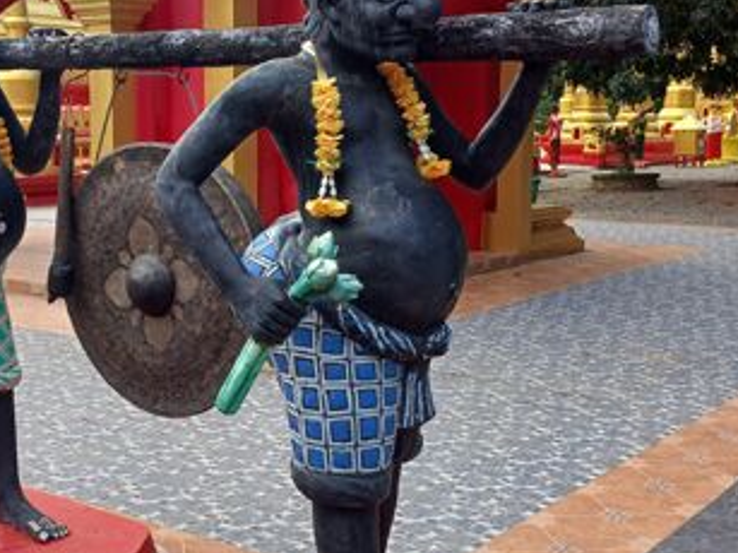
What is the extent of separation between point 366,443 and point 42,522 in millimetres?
1366

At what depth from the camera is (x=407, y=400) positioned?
2.49m

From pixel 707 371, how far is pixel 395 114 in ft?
15.1

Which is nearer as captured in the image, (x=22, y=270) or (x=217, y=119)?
(x=217, y=119)

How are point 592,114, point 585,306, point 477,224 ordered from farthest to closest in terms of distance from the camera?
point 592,114, point 477,224, point 585,306

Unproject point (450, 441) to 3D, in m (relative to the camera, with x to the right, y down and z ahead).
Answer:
(0.35, 0.71, 5.22)

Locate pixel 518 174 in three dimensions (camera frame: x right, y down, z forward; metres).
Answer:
(1.29, -0.89, 10.57)

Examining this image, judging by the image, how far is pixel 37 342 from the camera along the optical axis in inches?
285

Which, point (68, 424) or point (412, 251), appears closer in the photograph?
point (412, 251)

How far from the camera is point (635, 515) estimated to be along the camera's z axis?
14.1 ft

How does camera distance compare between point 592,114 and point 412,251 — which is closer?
point 412,251

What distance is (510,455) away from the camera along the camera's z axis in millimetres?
5027

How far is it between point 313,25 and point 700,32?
1507 cm

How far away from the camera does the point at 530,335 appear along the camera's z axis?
767cm

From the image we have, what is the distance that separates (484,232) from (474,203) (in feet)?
1.03

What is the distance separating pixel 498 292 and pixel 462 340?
6.21 ft

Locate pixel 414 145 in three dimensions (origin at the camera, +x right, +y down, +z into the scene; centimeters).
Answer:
(9, -27, 250)

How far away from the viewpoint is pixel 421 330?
7.99 ft

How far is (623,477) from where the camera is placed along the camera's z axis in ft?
15.6

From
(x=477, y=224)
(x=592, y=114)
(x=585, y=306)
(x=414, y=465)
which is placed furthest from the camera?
(x=592, y=114)

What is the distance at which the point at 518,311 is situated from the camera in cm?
852

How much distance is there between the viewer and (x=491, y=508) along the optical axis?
4.33 meters

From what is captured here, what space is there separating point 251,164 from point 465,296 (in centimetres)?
210
